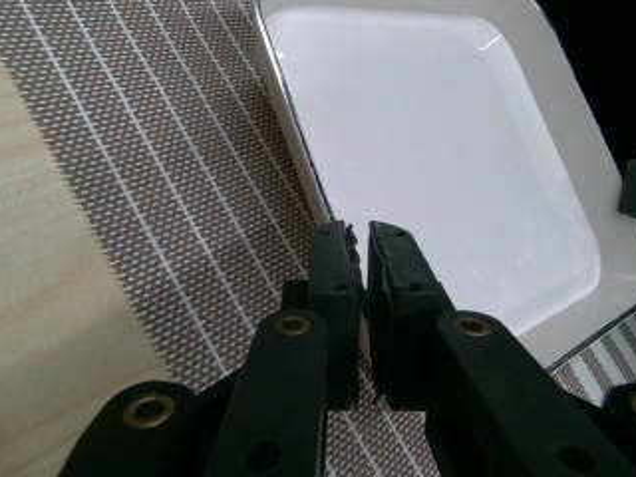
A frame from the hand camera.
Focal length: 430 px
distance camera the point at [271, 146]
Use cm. 15.4 cm
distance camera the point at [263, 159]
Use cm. 15.0 cm
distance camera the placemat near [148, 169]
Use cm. 12.7 cm
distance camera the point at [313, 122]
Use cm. 14.9 cm
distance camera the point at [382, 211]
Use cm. 15.5 cm
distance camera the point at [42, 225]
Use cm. 10.8 cm
